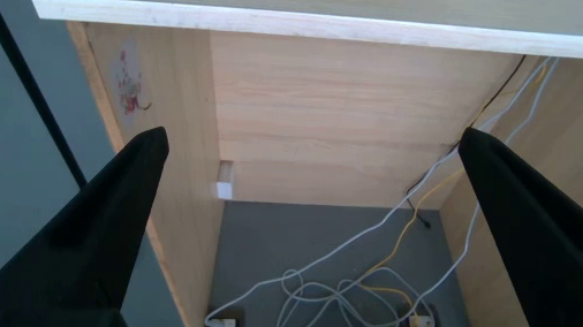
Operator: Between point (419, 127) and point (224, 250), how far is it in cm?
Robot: 66.6 cm
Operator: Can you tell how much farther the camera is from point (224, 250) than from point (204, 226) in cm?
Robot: 22.5 cm
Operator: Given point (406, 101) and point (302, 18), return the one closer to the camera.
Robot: Point (302, 18)
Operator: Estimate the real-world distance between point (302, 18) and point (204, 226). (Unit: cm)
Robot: 73.8 cm
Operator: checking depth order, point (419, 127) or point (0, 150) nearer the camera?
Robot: Point (419, 127)
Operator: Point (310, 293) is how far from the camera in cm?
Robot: 110.8 cm
